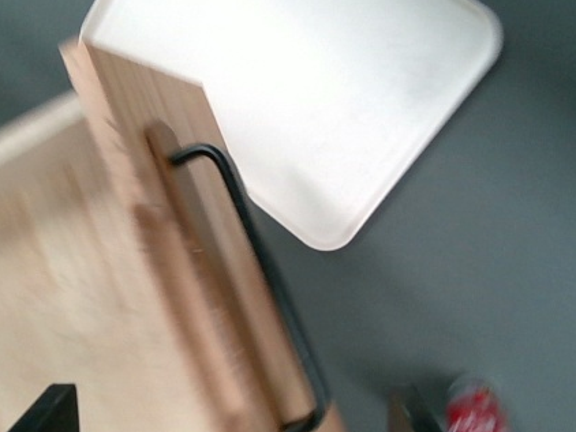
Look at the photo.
direct distance the handle at pixel (268, 281)–the spot at (83, 409):
18.0 centimetres
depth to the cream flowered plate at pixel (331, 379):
no cream flowered plate visible
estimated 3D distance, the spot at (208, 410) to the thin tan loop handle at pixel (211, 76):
not in frame
depth of the spot at (0, 406):
36.3 centimetres
the drawer at pixel (22, 295) z-depth:
35.6 centimetres
